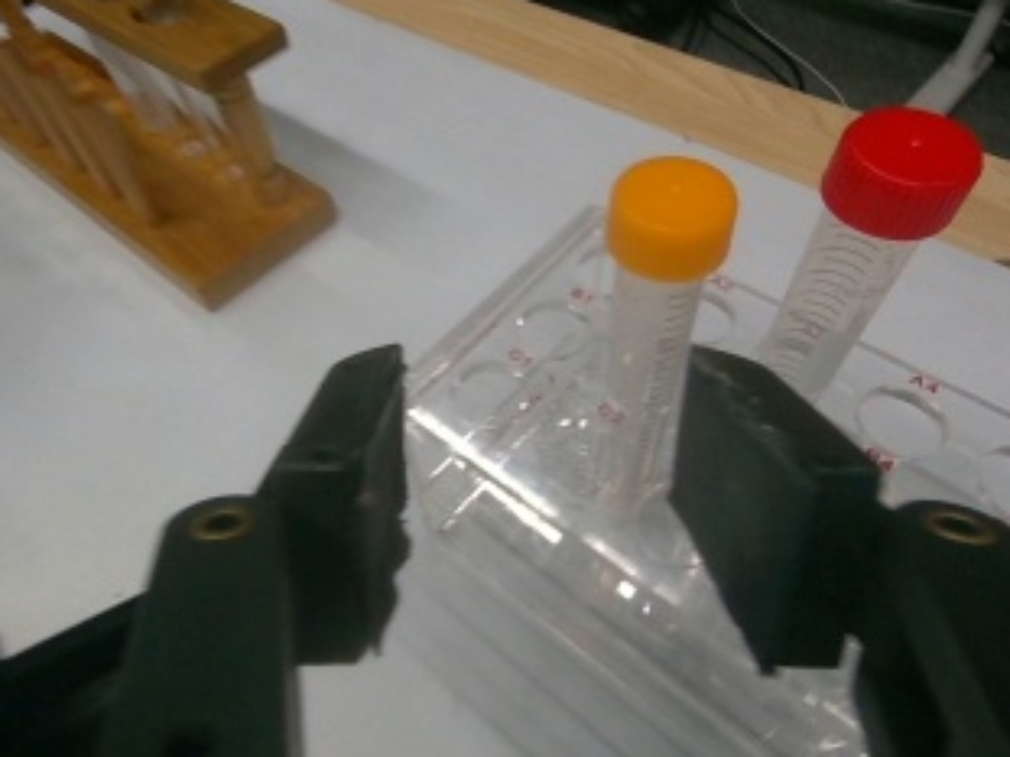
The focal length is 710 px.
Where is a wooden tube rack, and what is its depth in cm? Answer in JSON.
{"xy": [173, 141], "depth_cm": 31.8}
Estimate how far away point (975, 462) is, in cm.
14.0
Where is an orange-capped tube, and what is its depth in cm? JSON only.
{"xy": [673, 203], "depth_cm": 11.4}
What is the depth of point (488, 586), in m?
0.201
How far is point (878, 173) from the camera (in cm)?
10.8
